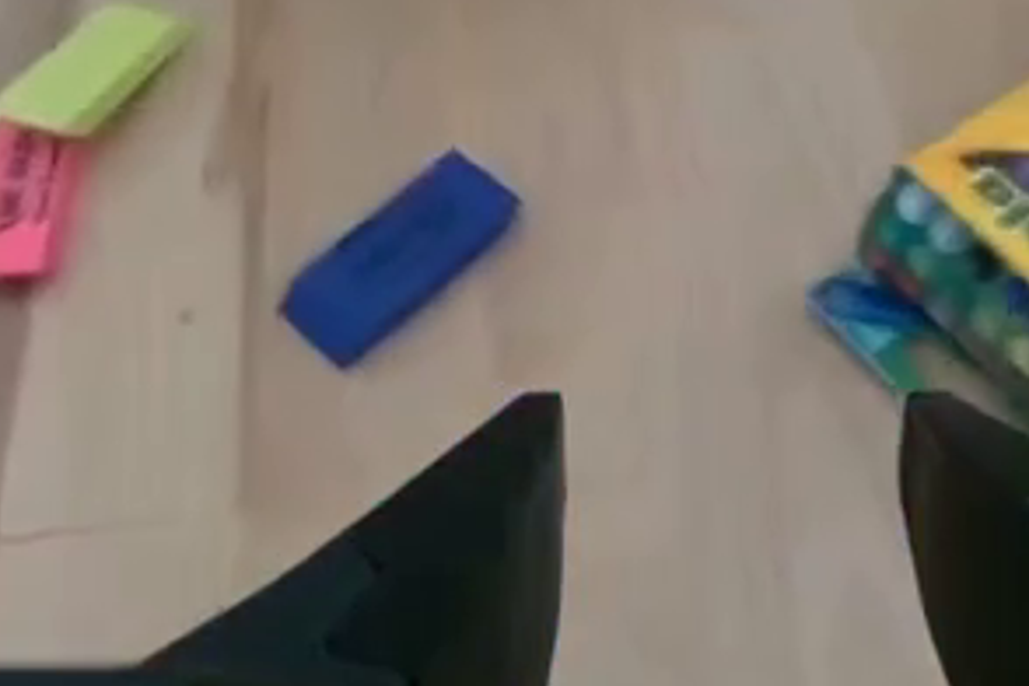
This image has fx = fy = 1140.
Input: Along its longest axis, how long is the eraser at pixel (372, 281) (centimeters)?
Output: 5.0 cm
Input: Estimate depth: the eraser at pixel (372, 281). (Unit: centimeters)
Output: 22.8 cm
